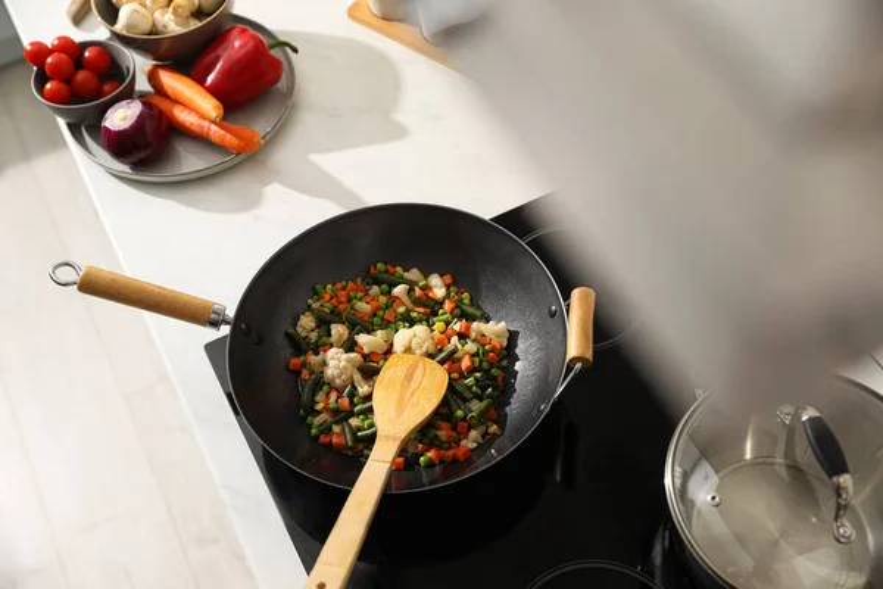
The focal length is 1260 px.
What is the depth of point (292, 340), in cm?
129.7
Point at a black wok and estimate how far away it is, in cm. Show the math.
Location: (350, 258)
Endpoints: (55, 280), (589, 320)
Apparent span = √((589 - 55)² + (320 - 280)²) = 535 px
Actual span ≈ 54.9 cm
Depth = focal length × actual span / apparent span = 1260 × 54.9 / 535 = 129.3 cm
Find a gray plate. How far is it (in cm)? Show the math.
Location: (194, 147)
Endpoints: (106, 168), (292, 89)
Apparent span = √((292 - 106)² + (168 - 89)²) = 202 px
Actual span ≈ 23.7 cm
Depth = focal length × actual span / apparent span = 1260 × 23.7 / 202 = 147.8 cm
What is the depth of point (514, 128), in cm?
149.9
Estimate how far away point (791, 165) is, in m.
0.860
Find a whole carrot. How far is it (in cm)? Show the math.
Location: (206, 127)
Endpoints: (142, 99), (259, 146)
Apparent span = √((259 - 142)² + (146 - 99)²) = 126 px
Actual span ≈ 14.6 cm
Depth = focal length × actual span / apparent span = 1260 × 14.6 / 126 = 146.0 cm
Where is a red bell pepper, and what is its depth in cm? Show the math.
Location: (239, 66)
Endpoints: (197, 81), (296, 47)
Apparent span = √((296 - 197)² + (81 - 47)²) = 105 px
Actual span ≈ 12.3 cm
Depth = focal length × actual span / apparent span = 1260 × 12.3 / 105 = 147.6 cm
